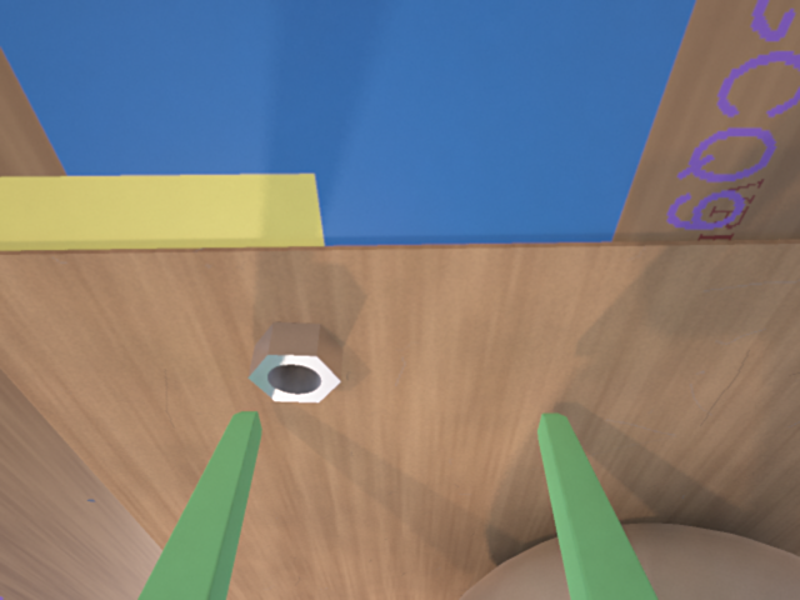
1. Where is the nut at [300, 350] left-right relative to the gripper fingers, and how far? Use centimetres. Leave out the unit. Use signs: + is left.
1.9
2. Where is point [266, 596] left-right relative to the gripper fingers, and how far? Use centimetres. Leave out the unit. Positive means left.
5.9
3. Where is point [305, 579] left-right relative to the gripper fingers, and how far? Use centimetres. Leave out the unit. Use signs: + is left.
3.9
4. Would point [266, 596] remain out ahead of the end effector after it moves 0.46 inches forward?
Yes.
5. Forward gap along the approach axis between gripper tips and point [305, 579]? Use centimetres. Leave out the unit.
2.4
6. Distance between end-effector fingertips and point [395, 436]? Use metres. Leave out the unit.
0.023
